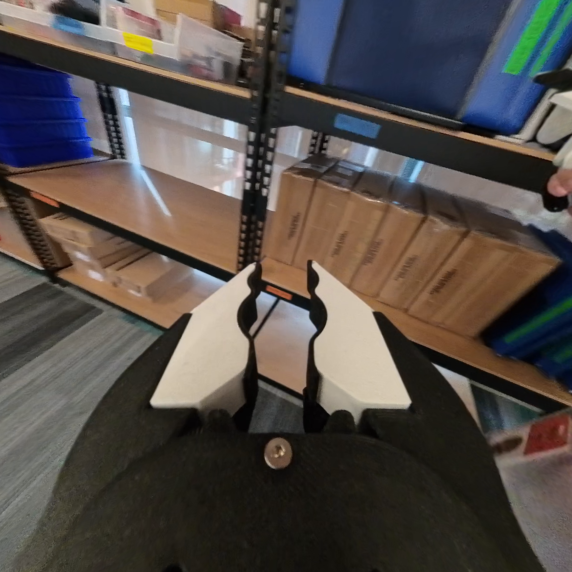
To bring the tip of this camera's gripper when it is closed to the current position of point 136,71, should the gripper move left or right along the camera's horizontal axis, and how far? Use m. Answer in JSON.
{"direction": "left", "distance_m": 0.376}

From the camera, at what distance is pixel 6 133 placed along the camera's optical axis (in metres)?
1.059

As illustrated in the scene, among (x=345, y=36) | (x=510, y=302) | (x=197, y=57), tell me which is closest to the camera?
(x=345, y=36)

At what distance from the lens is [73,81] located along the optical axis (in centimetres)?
132.1

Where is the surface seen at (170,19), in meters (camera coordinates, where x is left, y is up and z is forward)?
(0.371, 0.854, 0.770)

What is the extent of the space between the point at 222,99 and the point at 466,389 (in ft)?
5.671

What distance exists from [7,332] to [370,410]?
71.06 inches

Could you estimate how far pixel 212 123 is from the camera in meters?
1.217

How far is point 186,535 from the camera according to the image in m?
0.040

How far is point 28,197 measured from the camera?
1077 millimetres

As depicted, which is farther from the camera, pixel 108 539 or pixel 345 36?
pixel 345 36

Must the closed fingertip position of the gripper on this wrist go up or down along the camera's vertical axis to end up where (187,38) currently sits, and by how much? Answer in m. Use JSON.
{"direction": "up", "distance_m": 0.555}

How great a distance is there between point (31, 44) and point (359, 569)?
1195mm

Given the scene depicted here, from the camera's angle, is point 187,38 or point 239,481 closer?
point 239,481

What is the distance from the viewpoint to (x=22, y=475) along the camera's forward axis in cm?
82.5

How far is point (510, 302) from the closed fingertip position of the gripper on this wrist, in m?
0.844

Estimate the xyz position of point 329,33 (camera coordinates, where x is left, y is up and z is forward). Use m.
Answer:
(-0.083, 0.479, 0.455)

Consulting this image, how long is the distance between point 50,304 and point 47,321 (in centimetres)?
12.9

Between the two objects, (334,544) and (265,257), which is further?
(265,257)

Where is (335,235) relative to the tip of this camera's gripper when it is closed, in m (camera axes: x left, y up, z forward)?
(-0.163, 0.151, 0.630)

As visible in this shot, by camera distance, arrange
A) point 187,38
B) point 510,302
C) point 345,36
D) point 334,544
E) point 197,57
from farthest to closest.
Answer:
point 510,302 > point 197,57 > point 187,38 > point 345,36 > point 334,544

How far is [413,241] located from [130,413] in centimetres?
78.7

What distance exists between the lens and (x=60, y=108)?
1.200 meters

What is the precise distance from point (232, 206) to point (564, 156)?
1.236 meters

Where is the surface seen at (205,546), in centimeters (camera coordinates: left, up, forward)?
(1.3, -4.2, 3.9)

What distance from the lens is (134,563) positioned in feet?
0.123

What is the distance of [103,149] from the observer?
5.040 ft
